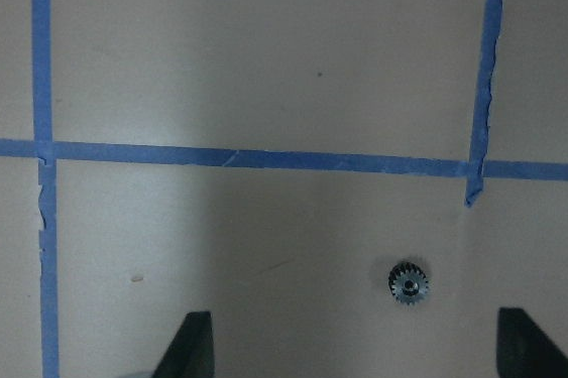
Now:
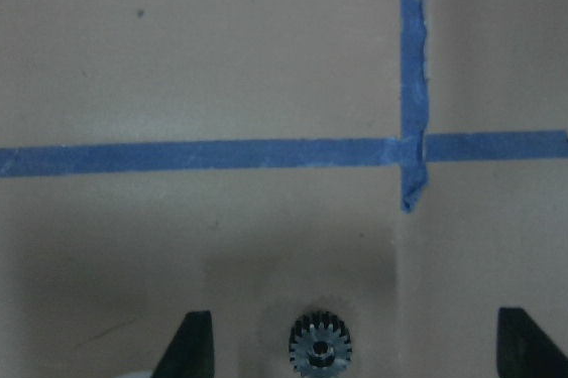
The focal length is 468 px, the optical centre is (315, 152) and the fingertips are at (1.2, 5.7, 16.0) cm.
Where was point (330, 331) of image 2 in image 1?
[417, 274]
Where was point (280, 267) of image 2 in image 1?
[387, 233]
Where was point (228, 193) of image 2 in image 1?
[360, 186]
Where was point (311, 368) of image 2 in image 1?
[403, 295]
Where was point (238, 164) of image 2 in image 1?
[368, 170]
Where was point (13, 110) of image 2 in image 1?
[238, 127]
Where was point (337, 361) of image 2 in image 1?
[420, 292]
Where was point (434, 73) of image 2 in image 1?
[493, 123]
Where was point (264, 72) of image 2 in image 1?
[389, 115]
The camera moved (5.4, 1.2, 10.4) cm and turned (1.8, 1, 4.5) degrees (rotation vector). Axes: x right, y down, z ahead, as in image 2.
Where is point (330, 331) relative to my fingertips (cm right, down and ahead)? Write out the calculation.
In image 1: (417, 274)
Lens distortion: small
Corrected for the turn = (417, 274) rotated by (-1.8, -1, -4.5) degrees = (419, 281)
Parallax in x = 419 - 330 = 89 px
Pixels from centre = 419 - 315 = 104 px
Depth = (focal length * move right - pixels from centre * move ahead) / parallax = (468 * 5.4 - 104 * 10.4) / 89 = (2527.2 - 1081.6) / 89 = 1445.6 / 89 = 16.2 cm
Right of the camera = (x - centre x) * depth / focal length = (330 - 315) * 16.2 / 468 = 0.5 cm
Down from the camera = (y - centre y) * depth / focal length = (331 - 152) * 16.2 / 468 = 6.2 cm
Offset = (right, down, depth) - fingertips = (0.5, 6.2, 16.2) - (1.2, 5.7, 16.0) = (-0.7, 0.5, 0.2) cm
Between the fingers? yes
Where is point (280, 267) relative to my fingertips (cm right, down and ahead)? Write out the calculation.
In image 1: (387, 233)
Lens distortion: small
Corrected for the turn = (387, 233) rotated by (-1.8, -1, -4.5) degrees = (386, 242)
Parallax in x = 386 - 280 = 106 px
Pixels from centre = 386 - 315 = 71 px
Depth = (focal length * move right - pixels from centre * move ahead) / parallax = (468 * 5.4 - 71 * 10.4) / 106 = (2527.2 - 738.4) / 106 = 1788.8 / 106 = 16.9 cm
Right of the camera = (x - centre x) * depth / focal length = (280 - 315) * 16.9 / 468 = -1.3 cm
Down from the camera = (y - centre y) * depth / focal length = (267 - 152) * 16.9 / 468 = 4.2 cm
Offset = (right, down, depth) - fingertips = (-1.3, 4.2, 16.9) - (1.2, 5.7, 16.0) = (-2.5, -1.5, 0.9) cm
Between the fingers? maybe
